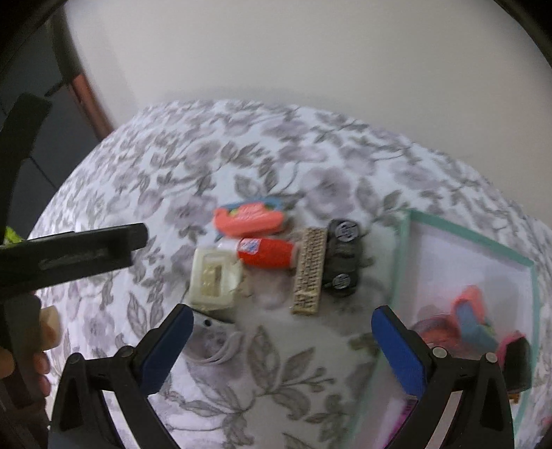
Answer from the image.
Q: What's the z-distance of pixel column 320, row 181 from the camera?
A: The photo places pixel column 320, row 181 at a depth of 10.0 inches.
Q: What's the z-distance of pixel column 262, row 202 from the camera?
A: The photo places pixel column 262, row 202 at a depth of 8.7 inches.
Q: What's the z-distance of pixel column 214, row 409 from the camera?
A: The photo places pixel column 214, row 409 at a depth of 5.0 inches.
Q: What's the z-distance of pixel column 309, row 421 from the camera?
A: The photo places pixel column 309, row 421 at a depth of 4.6 inches.
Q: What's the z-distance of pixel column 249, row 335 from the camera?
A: The photo places pixel column 249, row 335 at a depth of 6.5 inches.
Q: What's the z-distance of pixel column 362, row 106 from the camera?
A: The photo places pixel column 362, row 106 at a depth of 12.9 inches.
